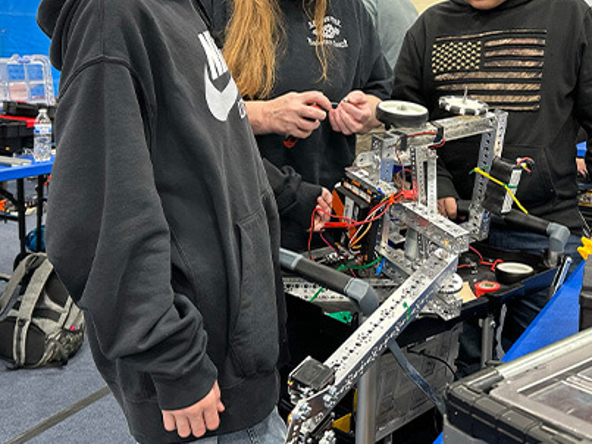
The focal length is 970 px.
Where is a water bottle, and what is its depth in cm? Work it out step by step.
Pixel: (43, 137)
Edge pixels: (41, 160), (43, 109)
Apparent size = √((43 - 41)² + (160 - 109)²) = 51 px
True size ≈ 19.0 cm
Depth = focal length · true size / apparent size = 970 · 19.0 / 51 = 361.4 cm
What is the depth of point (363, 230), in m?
1.85
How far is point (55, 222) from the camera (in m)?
1.38
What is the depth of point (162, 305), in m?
1.38
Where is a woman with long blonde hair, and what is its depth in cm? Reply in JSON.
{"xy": [300, 36], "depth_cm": 206.1}
